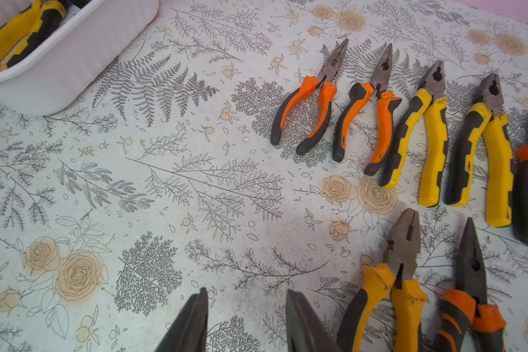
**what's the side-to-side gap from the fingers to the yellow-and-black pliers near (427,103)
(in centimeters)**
right: 20.1 cm

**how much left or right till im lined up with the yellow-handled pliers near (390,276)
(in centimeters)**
right: 11.9 cm

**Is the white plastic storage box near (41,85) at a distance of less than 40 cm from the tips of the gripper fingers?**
yes

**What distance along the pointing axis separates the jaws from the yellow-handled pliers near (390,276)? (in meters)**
around 0.068 m

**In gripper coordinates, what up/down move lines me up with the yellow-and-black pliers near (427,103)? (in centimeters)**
up: 5.0 cm

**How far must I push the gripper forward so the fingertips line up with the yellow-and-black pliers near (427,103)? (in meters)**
around 0.193 m

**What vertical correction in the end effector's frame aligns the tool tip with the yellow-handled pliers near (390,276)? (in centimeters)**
down: 5.8 cm

